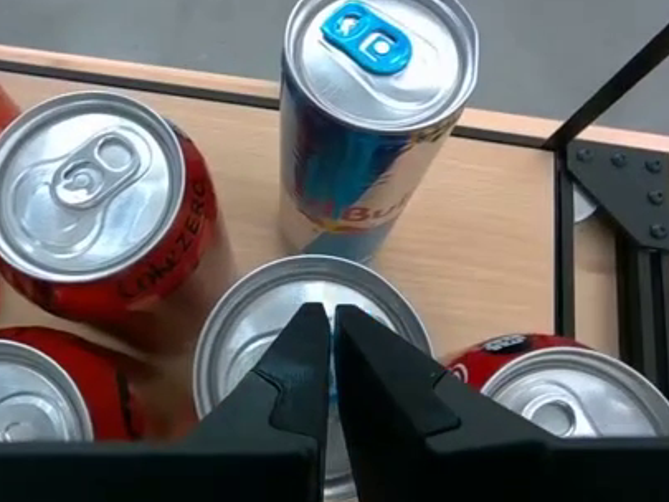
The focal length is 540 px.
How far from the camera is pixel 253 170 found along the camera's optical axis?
27.2cm

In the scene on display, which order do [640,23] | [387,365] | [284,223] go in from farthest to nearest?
[640,23]
[284,223]
[387,365]

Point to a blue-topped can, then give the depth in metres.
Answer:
(375,86), 0.137 metres

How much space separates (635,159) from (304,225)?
8.55 inches

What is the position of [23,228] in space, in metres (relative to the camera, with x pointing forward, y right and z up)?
(0.129, -0.078, 0.006)

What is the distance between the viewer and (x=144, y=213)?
132 mm

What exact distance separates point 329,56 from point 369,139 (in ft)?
0.08

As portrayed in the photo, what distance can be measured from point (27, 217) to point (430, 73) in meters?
0.11

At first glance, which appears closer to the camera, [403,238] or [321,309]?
[321,309]

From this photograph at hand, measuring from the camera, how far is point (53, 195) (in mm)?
132

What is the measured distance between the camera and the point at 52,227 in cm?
12.9

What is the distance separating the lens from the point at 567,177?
309mm

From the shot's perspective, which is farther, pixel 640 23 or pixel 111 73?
pixel 640 23

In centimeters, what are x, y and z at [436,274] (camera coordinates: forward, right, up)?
(26.5, 4.9, -1.1)

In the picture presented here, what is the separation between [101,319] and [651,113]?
4.948ft

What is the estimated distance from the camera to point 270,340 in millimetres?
117

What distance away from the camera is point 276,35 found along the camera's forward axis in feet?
4.24

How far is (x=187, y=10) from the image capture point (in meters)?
1.29
